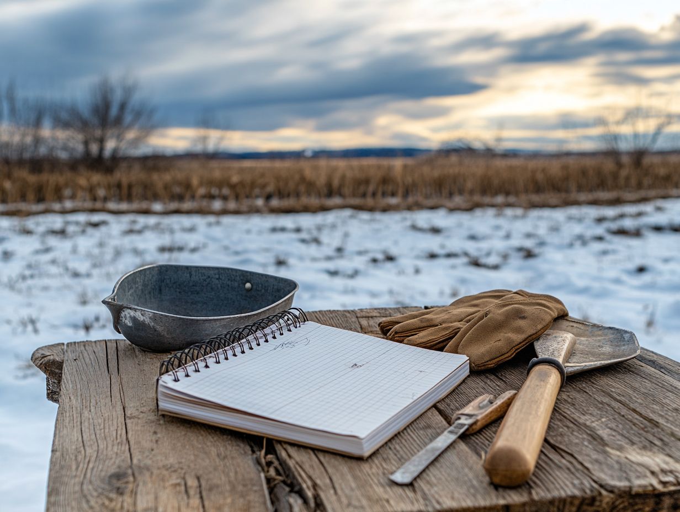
Query: Give me the longest visible dimension of the spiral notebook seen at (307, 384).
Result: 19.5 cm
Query: Estimate the physical length of the galvanized metal basin seen at (192, 303) from the picture.
Result: 16.0 cm
Query: Could you figure out which of the leather work glove seen at (478, 325) and the galvanized metal basin seen at (192, 303) is farther away?
Result: the galvanized metal basin
Query: Give me the depth of the metal spiral binding seen at (231, 342).
Result: 61.0 cm
